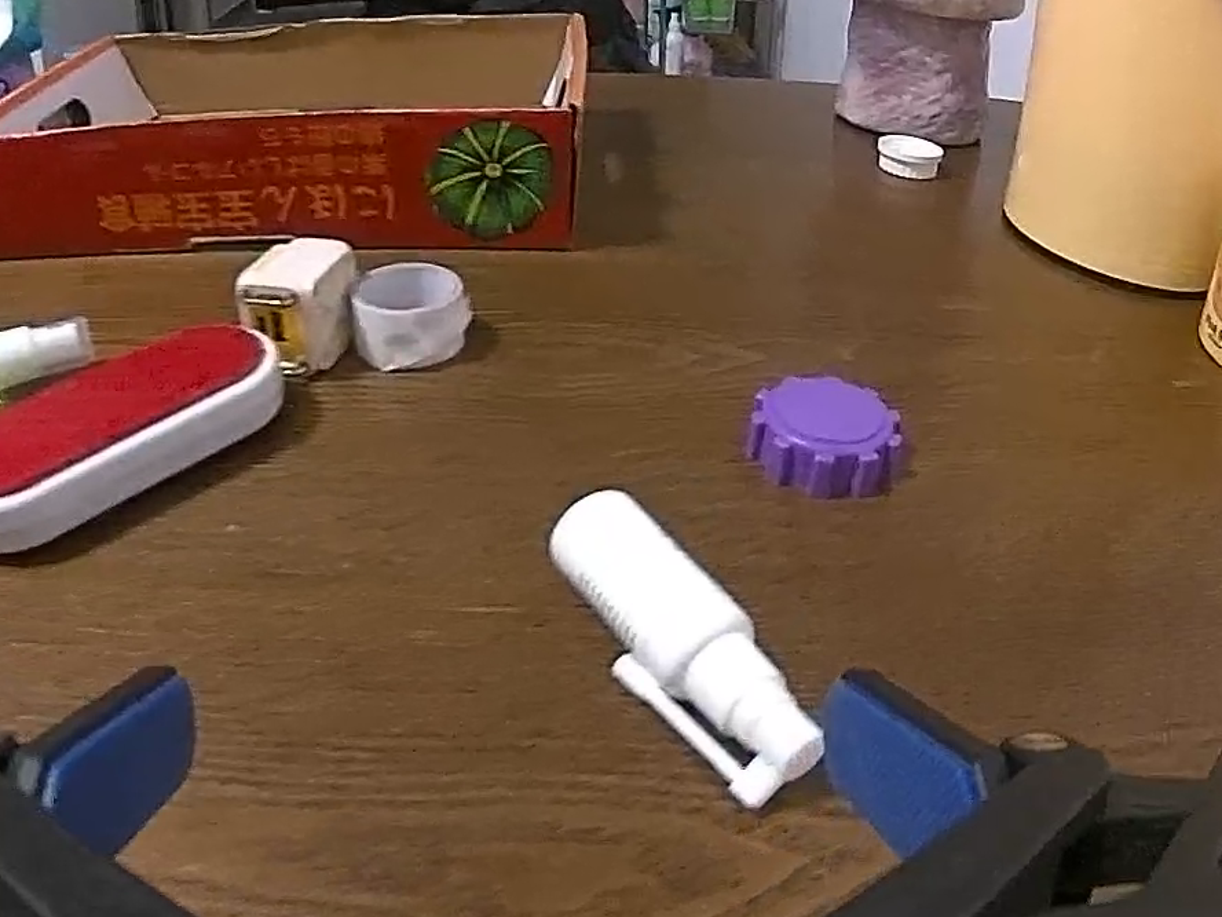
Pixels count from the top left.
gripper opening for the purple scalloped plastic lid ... 2.1 inches
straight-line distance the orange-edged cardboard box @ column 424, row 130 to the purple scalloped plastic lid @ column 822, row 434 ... 9.1 inches
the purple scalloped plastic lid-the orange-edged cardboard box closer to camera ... the purple scalloped plastic lid
